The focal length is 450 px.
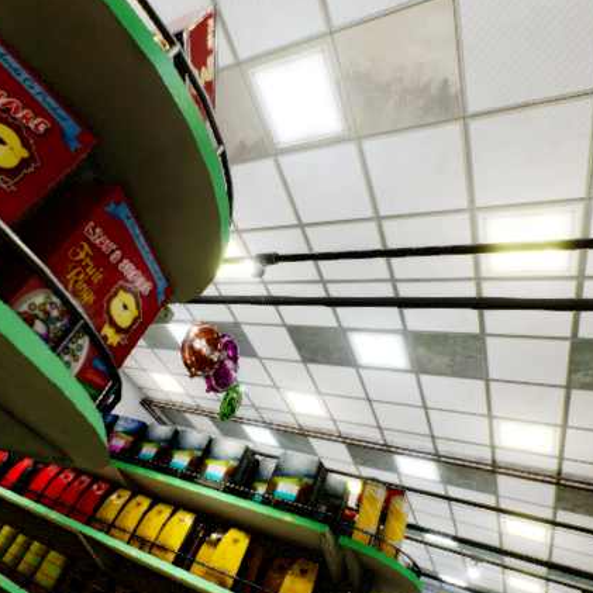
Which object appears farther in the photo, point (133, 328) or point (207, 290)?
point (207, 290)

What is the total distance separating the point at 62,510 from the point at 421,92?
472cm

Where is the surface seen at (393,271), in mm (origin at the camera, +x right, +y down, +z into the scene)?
(1069, -261, 5330)

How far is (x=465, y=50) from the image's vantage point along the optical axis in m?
3.59

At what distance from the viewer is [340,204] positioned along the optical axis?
4.92 m

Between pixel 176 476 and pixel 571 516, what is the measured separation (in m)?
7.48

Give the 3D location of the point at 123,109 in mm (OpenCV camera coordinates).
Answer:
(-383, -404, 982)

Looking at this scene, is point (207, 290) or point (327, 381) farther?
point (327, 381)

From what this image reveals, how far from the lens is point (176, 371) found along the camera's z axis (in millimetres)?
9396

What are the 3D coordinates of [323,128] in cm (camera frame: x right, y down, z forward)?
(21, -153, 437)

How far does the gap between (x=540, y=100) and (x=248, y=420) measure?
25.1ft

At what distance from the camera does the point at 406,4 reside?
3.50 meters

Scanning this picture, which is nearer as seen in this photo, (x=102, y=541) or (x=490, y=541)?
(x=102, y=541)

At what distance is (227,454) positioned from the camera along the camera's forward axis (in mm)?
3674

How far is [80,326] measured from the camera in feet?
2.49

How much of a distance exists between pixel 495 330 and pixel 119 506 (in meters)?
4.44

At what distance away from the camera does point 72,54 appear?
0.93 m

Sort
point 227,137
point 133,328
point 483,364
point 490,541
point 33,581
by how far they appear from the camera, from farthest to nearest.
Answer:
point 490,541, point 483,364, point 227,137, point 33,581, point 133,328

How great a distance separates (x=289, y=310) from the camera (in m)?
6.52

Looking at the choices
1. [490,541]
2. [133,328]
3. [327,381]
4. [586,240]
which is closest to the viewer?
[133,328]

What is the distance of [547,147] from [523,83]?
0.56m

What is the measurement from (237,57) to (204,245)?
355 centimetres

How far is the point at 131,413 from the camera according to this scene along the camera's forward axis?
10741 mm
